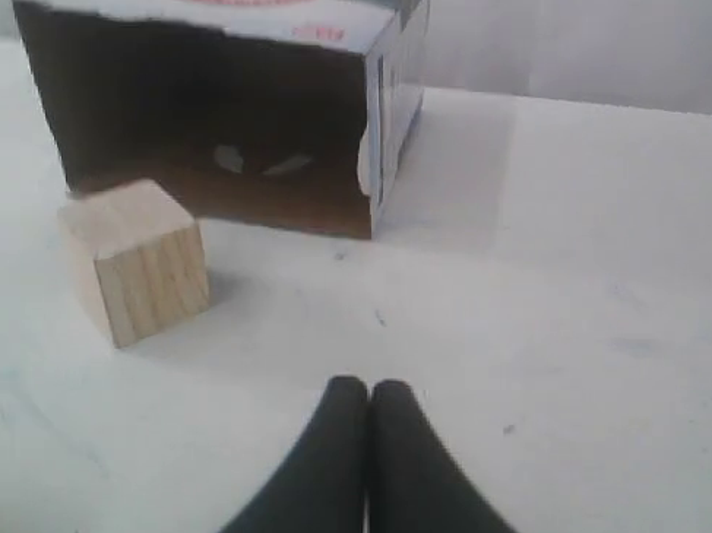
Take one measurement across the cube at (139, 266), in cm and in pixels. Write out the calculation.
Physical size ≈ 8.7 cm
Opposite edges: (114, 188), (160, 329)
Apparent size = √((160 − 114)² + (329 − 188)²) = 148 px
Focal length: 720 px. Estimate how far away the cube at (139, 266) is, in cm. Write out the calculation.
Depth = focal length × physical size / apparent size = 720 × 8.7 / 148 = 42.3 cm
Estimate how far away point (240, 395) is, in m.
0.381
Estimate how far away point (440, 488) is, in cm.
8.3
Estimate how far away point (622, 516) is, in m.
0.326
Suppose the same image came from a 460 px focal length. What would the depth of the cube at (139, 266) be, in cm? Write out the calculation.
Depth = focal length × physical size / apparent size = 460 × 8.7 / 148 = 27.0 cm
